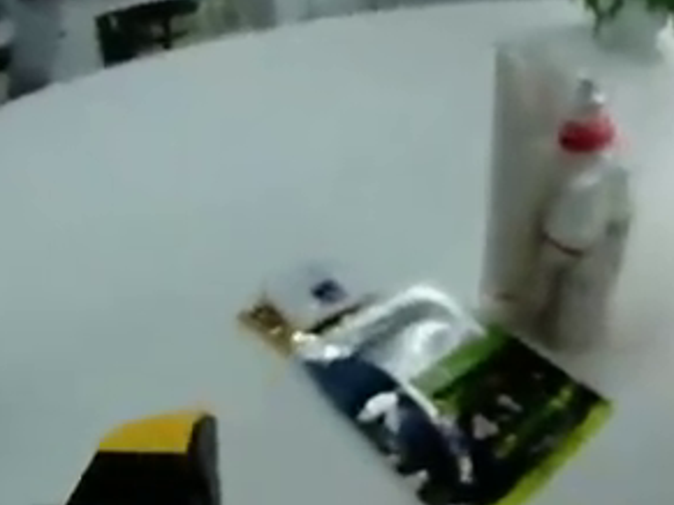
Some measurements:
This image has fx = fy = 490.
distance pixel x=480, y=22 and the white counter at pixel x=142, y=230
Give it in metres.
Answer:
Approximately 0.966 m.
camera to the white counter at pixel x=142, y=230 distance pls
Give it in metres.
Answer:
I'd say 0.446 m.
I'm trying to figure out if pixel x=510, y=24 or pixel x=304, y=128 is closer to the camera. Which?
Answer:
Pixel x=304, y=128 is in front.
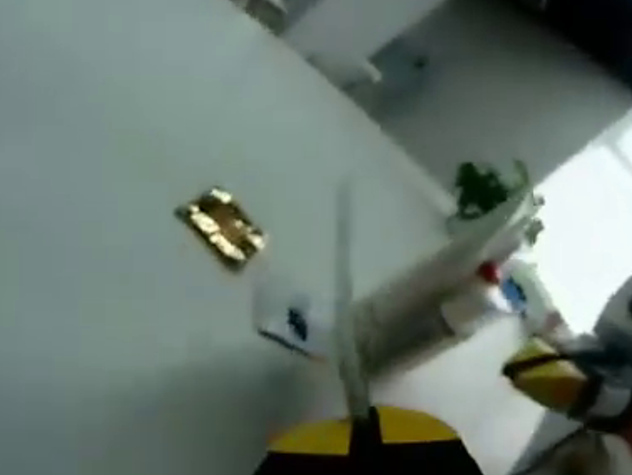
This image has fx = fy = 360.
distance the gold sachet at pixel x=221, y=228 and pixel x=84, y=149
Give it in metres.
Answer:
Approximately 0.116 m.
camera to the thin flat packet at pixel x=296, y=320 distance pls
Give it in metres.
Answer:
I'd say 0.255 m.
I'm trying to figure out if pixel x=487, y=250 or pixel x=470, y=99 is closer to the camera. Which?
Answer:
Pixel x=487, y=250 is in front.
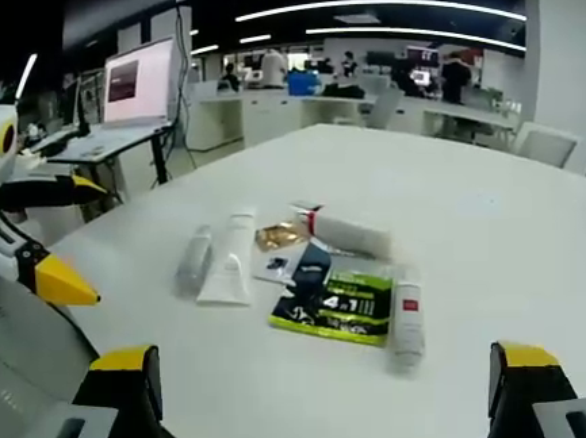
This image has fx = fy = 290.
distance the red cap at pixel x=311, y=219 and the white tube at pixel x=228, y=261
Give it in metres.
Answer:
Approximately 0.134 m.
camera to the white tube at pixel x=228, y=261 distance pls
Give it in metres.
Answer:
I'd say 0.343 m.
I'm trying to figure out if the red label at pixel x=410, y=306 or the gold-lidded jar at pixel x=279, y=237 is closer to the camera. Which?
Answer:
The red label is in front.
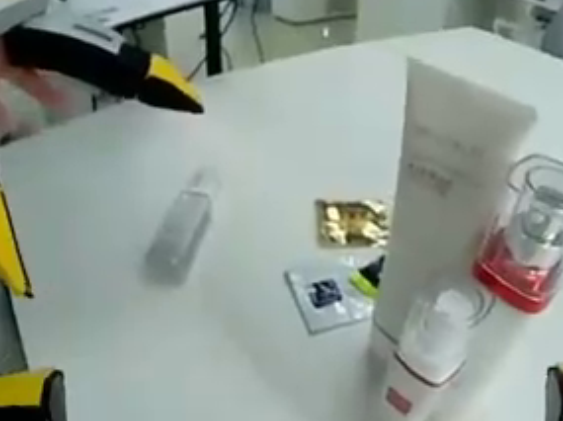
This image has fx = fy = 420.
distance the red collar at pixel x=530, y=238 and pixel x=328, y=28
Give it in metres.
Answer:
Approximately 3.709 m.
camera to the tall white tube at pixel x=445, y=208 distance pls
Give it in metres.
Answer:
I'd say 0.175 m.
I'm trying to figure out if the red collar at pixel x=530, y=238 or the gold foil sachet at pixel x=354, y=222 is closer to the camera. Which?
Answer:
The red collar is in front.
